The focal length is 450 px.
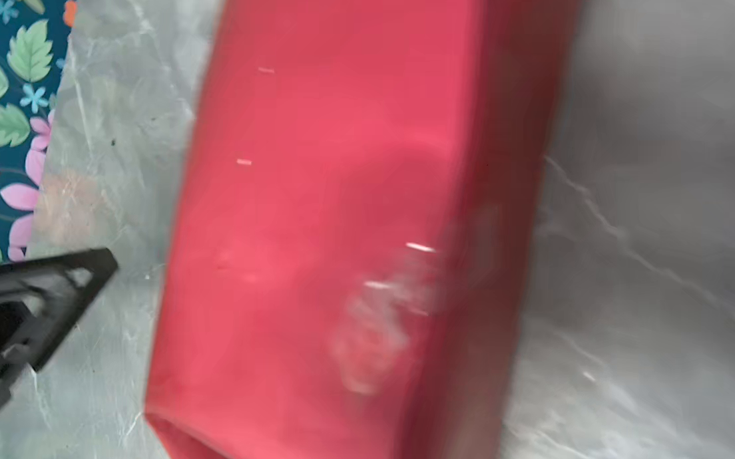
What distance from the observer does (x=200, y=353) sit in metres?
0.159

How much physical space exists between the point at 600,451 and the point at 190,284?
0.157m

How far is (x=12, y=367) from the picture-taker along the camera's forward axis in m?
0.174

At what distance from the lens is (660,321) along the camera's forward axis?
15.4 centimetres

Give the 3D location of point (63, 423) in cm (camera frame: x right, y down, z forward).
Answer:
(-28.2, 16.9, 38.0)

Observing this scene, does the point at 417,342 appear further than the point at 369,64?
No

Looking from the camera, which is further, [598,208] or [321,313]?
[598,208]

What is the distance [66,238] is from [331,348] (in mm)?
444

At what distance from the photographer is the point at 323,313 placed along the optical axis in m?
0.131

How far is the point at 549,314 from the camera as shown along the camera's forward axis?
17.3cm

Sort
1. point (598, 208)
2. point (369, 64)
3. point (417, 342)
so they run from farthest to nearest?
point (598, 208) > point (369, 64) > point (417, 342)

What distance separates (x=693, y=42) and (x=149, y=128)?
36.9cm

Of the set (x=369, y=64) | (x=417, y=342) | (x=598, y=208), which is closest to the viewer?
(x=417, y=342)

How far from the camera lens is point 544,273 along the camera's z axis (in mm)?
176

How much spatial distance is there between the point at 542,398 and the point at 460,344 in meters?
0.064

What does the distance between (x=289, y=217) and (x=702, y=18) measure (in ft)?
0.500

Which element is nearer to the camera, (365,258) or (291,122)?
(365,258)

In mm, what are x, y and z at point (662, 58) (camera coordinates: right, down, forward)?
(102, -56, 169)

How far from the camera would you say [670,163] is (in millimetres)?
161

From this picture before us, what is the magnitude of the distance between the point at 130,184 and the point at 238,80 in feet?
0.876

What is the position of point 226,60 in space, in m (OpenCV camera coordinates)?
(-0.057, -0.063, 0.176)

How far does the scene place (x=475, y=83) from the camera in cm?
11.9

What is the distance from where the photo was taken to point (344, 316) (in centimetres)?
12.7
